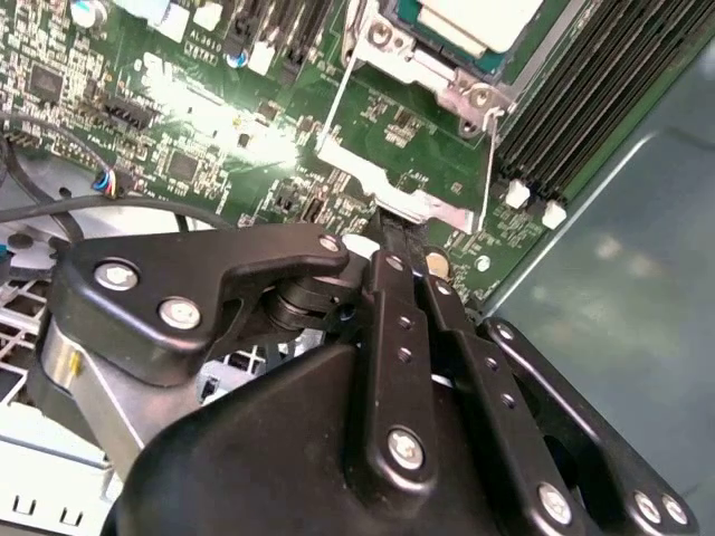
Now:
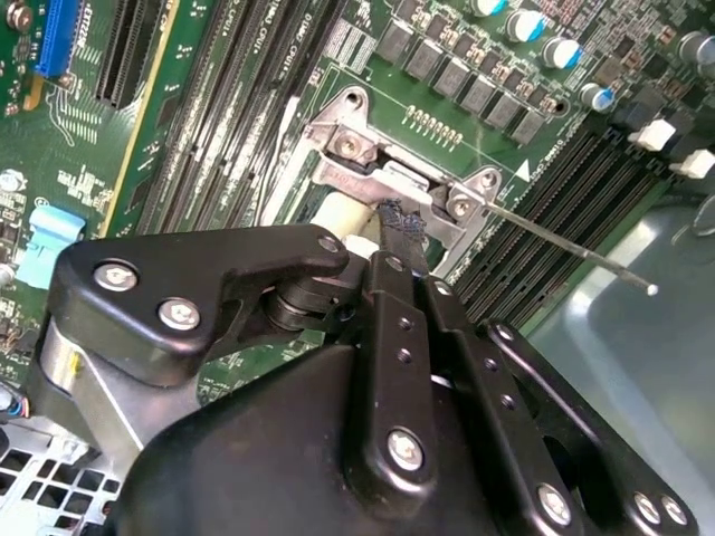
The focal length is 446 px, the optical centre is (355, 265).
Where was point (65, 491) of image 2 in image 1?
hidden
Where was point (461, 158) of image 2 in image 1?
out of view
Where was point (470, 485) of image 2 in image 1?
on the gripper
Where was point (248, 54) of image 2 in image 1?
out of view
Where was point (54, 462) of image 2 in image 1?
hidden
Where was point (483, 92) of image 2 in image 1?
out of view
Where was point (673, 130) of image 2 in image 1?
out of view
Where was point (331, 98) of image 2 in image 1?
out of view
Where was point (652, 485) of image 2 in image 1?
on the gripper
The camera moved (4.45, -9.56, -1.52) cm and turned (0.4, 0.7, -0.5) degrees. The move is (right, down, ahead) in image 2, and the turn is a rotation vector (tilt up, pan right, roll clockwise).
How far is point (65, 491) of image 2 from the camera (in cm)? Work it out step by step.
Same point in image 1: hidden, so can't triangulate
Estimated depth: about 23.9 cm
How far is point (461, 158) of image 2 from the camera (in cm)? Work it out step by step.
Same point in image 1: out of view, so can't triangulate
Estimated depth: about 15.6 cm
